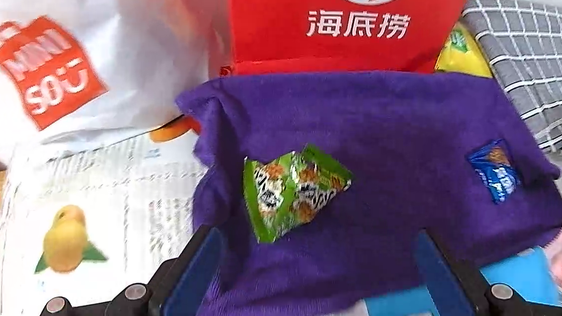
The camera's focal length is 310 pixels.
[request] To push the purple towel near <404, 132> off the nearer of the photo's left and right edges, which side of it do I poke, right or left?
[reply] left
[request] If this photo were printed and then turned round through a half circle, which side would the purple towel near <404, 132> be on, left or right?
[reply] left
